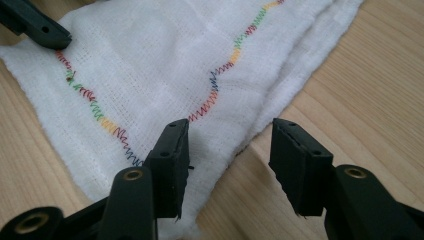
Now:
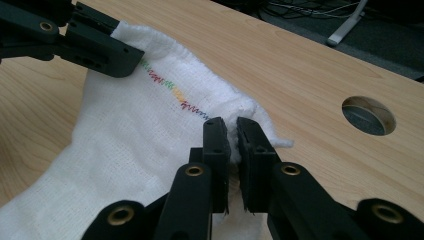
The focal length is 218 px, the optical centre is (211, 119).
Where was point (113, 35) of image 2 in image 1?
moved
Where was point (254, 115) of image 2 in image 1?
moved
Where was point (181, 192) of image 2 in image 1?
on the gripper
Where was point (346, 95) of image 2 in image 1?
out of view
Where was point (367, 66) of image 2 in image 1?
out of view
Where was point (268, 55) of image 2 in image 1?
out of view
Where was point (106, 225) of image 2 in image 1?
on the gripper
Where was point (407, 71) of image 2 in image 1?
out of view
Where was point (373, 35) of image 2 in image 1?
out of view
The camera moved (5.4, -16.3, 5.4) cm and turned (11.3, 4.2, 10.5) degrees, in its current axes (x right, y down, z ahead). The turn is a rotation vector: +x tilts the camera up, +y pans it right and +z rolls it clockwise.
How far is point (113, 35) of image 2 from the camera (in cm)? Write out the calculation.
In image 1: it moved, so can't triangulate
Estimated depth ≈ 12.3 cm
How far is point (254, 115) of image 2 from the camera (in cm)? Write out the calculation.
In image 1: it moved, so can't triangulate
Estimated depth ≈ 10.2 cm
